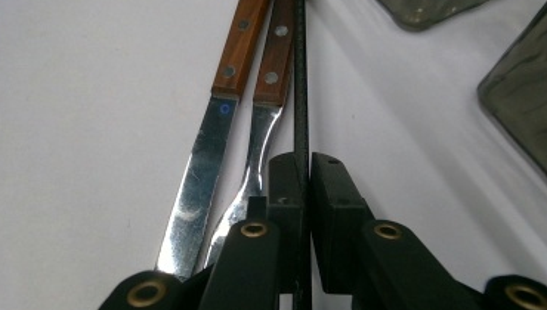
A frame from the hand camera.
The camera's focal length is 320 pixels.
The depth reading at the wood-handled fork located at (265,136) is 5.1 inches.
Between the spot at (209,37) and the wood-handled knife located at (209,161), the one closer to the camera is the wood-handled knife located at (209,161).
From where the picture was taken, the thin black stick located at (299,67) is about 4.7 inches away.
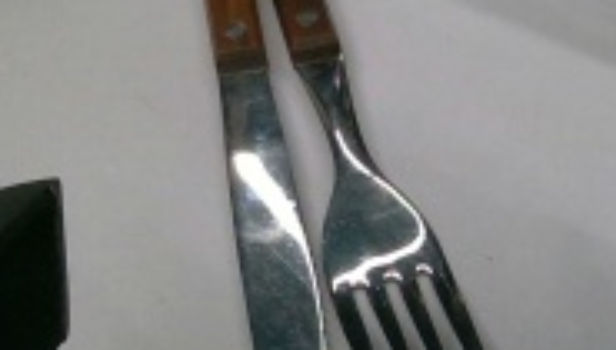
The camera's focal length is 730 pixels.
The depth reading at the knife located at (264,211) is 6.2 inches.
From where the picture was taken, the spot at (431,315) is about 5.4 inches away.
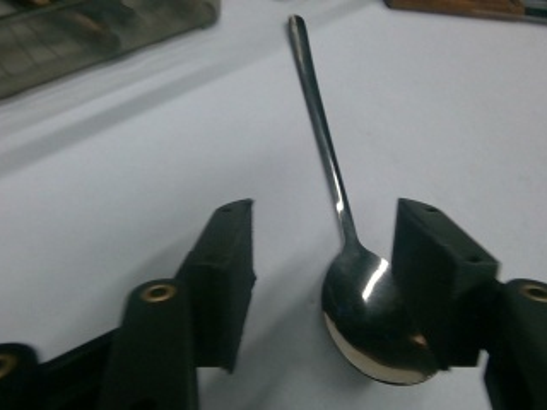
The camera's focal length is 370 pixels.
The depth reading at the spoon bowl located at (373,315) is 3.9 inches.
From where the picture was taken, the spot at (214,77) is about 6.9 inches away.
